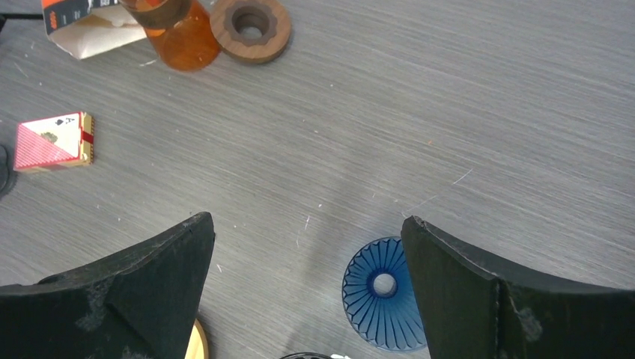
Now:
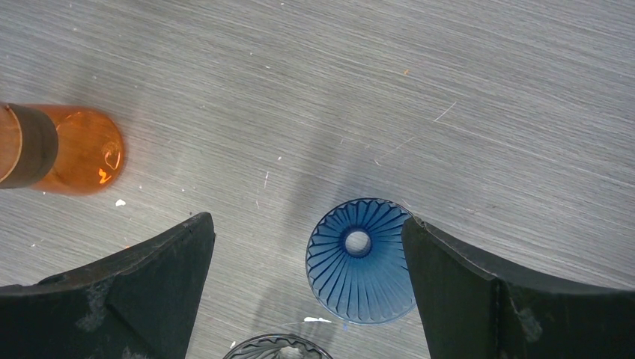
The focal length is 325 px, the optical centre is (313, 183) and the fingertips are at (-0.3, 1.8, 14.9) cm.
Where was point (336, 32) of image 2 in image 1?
[373, 108]
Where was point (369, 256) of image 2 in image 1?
[395, 297]
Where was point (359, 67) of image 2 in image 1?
[390, 136]
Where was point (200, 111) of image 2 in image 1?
[257, 162]
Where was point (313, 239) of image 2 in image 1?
[346, 279]
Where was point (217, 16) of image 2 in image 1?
[280, 91]
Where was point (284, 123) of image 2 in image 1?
[326, 177]
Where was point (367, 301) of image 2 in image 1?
[393, 332]
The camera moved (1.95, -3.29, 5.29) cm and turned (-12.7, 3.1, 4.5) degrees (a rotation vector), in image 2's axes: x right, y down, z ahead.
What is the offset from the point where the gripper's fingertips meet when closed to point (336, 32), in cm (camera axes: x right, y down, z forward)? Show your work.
In image 1: (373, 108)
Lens distortion: small
Corrected for the turn = (373, 108) rotated by (12.7, -3.1, -4.5) degrees = (350, 23)
Disparity in x = 350 - 336 = 14 px
Pixels from centre = 350 - 313 = 37 px
Depth = (focal length * move right - pixels from centre * move ahead) / disparity = (325 * 1.95 - 37 * 5.29) / 14 = (633.75 - 195.73) / 14 = 438.02 / 14 = 31.3 cm
Right of the camera ~ 2.2 cm
Down from the camera ~ -14.7 cm
From the fingertips = (right, down, depth) - fingertips = (2.2, -14.7, 31.3) - (-0.3, 1.8, 14.9) = (2.5, -16.5, 16.4) cm
Between the fingers? no
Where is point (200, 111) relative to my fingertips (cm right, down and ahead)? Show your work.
In image 1: (257, 162)
Lens distortion: small
Corrected for the turn = (257, 162) rotated by (12.7, -3.1, -4.5) degrees = (232, 92)
Disparity in x = 232 - 200 = 32 px
Pixels from centre = 232 - 313 = -81 px
Depth = (focal length * move right - pixels from centre * move ahead) / disparity = (325 * 1.95 - (-81) * 5.29) / 32 = (633.75 - (-428.49)) / 32 = 1062.24 / 32 = 33.2 cm
Right of the camera = (x - centre x) * depth / focal length = (200 - 313) * 33.2 / 325 = -11.5 cm
Down from the camera = (y - centre y) * depth / focal length = (111 - 183) * 33.2 / 325 = -7.4 cm
From the fingertips = (right, down, depth) - fingertips = (-11.5, -7.4, 33.2) - (-0.3, 1.8, 14.9) = (-11.2, -9.2, 18.3) cm
Between the fingers? no
